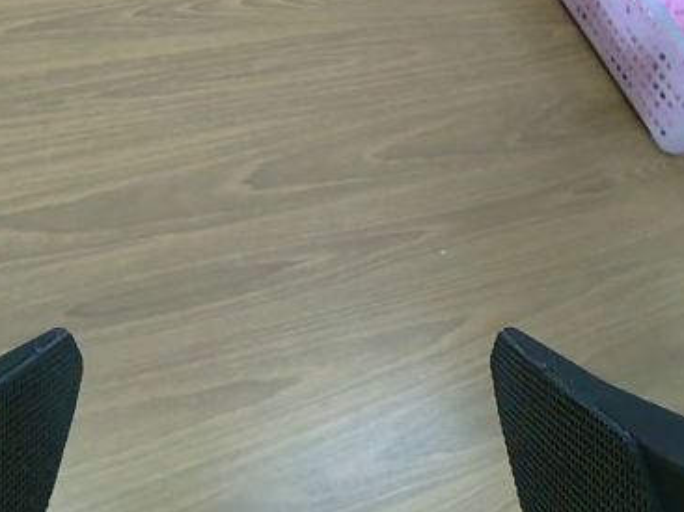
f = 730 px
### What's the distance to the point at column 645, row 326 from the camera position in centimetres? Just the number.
56.8

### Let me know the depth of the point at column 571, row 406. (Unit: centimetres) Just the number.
10.7

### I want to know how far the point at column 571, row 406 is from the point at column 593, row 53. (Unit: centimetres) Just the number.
66.5

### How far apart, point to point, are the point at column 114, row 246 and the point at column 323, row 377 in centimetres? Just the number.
16.3

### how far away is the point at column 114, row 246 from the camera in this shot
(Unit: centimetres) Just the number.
47.8

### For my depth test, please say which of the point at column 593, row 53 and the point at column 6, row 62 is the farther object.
point at column 593, row 53

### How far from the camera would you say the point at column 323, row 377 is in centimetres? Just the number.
47.7

